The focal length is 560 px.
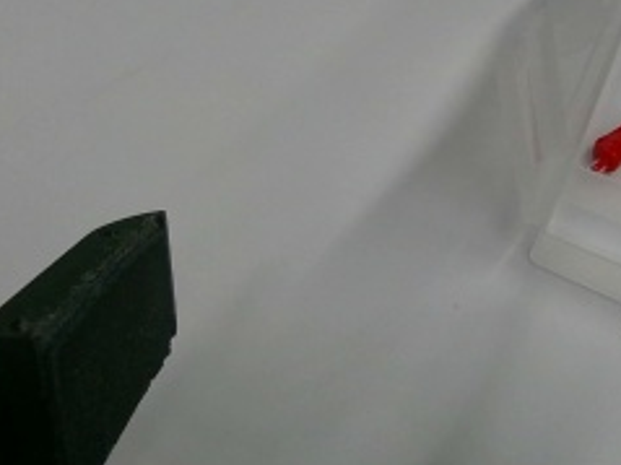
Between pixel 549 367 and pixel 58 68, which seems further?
pixel 58 68

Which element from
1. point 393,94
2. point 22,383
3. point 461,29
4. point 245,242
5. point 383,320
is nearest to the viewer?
point 22,383

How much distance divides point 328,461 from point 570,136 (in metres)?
0.168

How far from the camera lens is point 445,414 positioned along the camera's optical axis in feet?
0.601

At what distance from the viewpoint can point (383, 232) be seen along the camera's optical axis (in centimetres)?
23.0

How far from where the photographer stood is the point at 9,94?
28.6 centimetres

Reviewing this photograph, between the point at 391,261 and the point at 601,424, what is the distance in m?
0.092

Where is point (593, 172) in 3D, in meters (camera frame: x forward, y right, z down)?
(0.244, 0.129, -0.027)

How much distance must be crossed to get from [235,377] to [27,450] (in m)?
0.126

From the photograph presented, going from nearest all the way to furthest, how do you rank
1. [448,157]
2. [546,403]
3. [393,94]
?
1. [546,403]
2. [448,157]
3. [393,94]

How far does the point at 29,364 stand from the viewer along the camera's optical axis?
2.56 inches

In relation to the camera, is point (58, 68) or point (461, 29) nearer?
point (58, 68)

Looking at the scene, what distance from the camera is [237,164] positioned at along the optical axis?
255mm

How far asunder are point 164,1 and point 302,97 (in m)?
0.125

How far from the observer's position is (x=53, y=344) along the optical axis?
0.066 metres

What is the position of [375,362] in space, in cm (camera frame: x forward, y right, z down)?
(19.5, 2.3, 4.4)

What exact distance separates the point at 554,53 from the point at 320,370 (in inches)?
5.68

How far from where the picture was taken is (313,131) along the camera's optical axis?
26.8cm

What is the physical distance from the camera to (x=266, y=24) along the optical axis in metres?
0.326

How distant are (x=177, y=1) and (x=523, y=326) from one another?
0.274 meters

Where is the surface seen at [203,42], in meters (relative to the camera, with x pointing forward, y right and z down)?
(0.314, -0.059, -0.106)

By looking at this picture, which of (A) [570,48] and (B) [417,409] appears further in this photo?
(A) [570,48]

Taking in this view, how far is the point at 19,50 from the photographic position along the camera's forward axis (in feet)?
1.013
